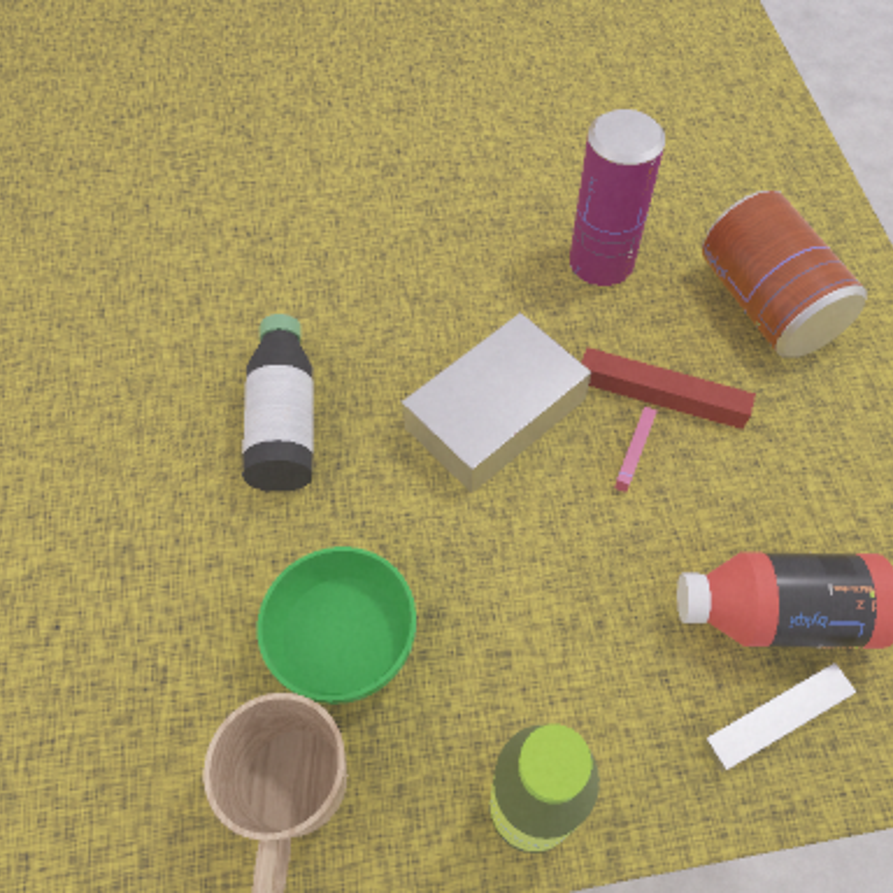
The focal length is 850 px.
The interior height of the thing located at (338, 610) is 2.7cm.
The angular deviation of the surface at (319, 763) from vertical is 90 degrees.
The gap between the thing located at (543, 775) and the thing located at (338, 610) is 8.2cm.
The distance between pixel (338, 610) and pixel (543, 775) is 22.7cm.
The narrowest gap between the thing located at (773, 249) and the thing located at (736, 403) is 4.1cm.
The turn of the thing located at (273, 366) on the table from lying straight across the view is 85 degrees.
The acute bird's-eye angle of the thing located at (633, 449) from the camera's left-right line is 66 degrees.
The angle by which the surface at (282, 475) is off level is 90 degrees.
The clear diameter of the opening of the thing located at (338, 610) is 9.0cm.
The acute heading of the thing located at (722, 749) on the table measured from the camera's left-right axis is 27 degrees.
